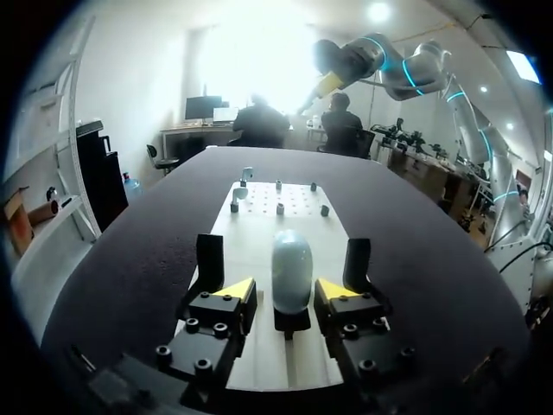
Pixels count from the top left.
Range to the case @ [292, 264] in cm? No need to be exact. Say it as you would aloud.
ten centimetres
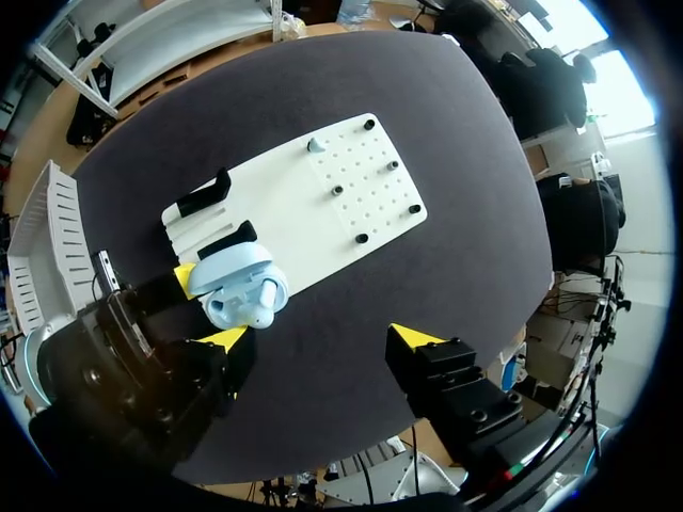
Range to the case @ [240, 289] in cm? No need to be exact. Say it as you would aloud.
eleven centimetres
